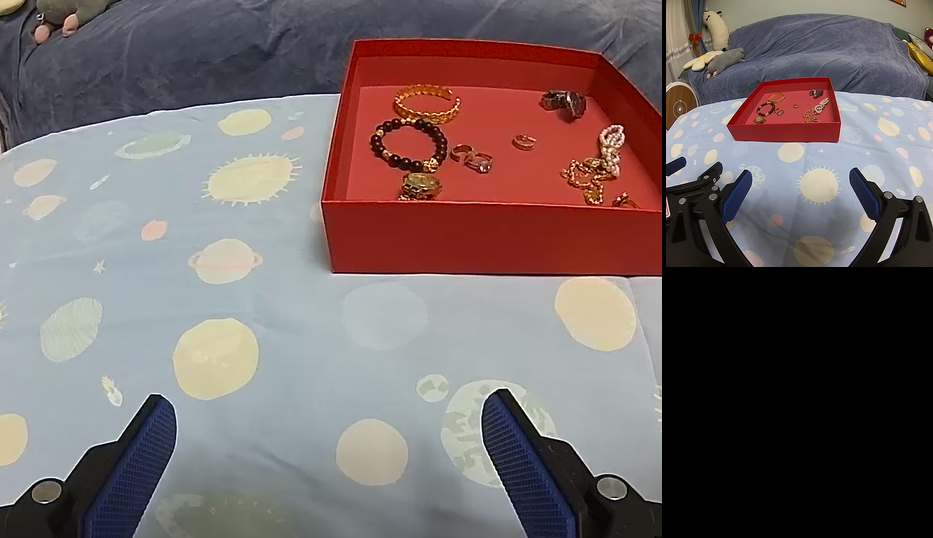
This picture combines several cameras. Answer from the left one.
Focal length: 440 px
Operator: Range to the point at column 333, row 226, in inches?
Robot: Around 8.4 inches.
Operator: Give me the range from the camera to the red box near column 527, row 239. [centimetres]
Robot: Around 20.5 centimetres.
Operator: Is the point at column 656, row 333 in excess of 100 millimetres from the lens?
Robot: Yes.
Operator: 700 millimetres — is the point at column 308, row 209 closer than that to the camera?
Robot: Yes.
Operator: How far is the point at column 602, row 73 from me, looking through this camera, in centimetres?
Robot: Around 32.4 centimetres.
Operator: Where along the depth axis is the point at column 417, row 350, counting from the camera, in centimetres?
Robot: Around 20.1 centimetres.
